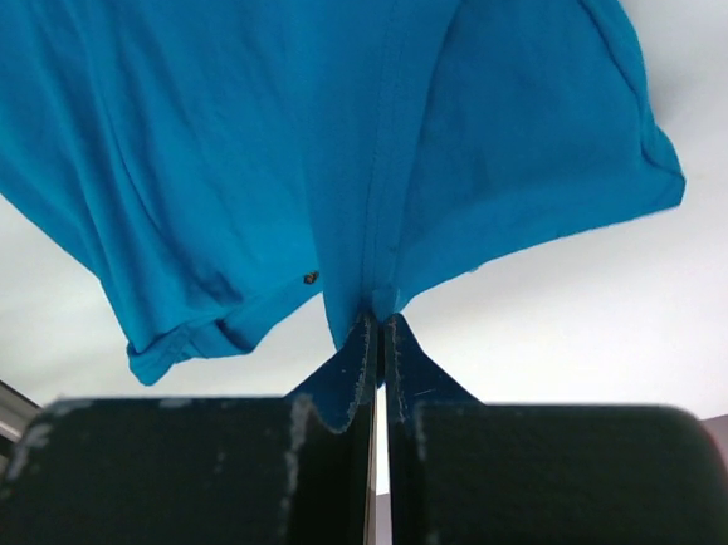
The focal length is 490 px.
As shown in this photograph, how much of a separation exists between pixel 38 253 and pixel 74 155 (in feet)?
0.28

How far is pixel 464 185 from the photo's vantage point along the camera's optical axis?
0.19 meters

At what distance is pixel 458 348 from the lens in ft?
0.97

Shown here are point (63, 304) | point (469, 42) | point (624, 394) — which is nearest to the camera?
point (469, 42)

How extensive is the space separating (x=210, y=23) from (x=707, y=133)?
8.46 inches

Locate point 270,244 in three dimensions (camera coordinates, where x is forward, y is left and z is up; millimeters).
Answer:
(224, 42, 13)

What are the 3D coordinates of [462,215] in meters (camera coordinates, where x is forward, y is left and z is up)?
(0.192, -0.039, 0.023)

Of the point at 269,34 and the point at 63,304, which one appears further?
the point at 63,304

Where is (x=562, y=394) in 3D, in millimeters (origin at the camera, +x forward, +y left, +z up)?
(331, -136, -84)

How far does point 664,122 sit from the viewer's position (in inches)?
8.28

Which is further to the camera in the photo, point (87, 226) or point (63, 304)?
point (63, 304)

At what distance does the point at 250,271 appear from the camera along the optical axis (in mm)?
234

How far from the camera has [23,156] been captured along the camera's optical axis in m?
0.19

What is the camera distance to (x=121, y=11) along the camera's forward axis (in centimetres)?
16.3

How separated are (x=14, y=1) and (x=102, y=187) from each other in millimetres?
64

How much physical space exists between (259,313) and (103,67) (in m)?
0.13

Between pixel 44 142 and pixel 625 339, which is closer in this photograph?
pixel 44 142

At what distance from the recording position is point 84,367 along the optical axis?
11.35 inches

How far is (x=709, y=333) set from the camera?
0.30 metres

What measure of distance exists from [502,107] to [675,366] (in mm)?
243

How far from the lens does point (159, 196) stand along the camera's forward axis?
0.20m

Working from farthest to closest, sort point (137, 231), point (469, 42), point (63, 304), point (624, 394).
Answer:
point (624, 394), point (63, 304), point (137, 231), point (469, 42)

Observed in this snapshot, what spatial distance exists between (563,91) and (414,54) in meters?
0.06
